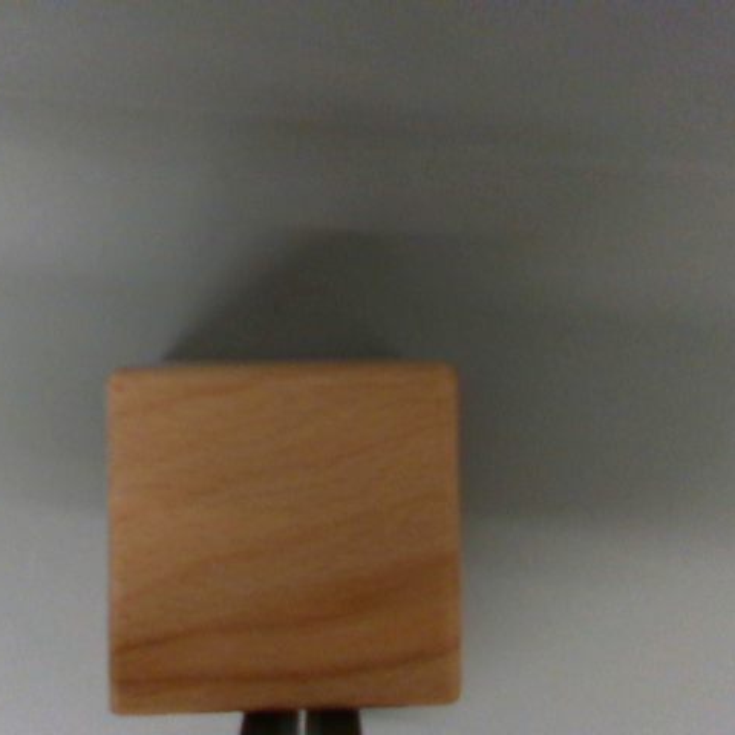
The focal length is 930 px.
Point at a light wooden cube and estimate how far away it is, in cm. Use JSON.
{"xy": [284, 538], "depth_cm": 11.4}
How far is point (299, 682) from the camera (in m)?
0.115
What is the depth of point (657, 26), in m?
0.153
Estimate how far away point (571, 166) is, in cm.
15.4
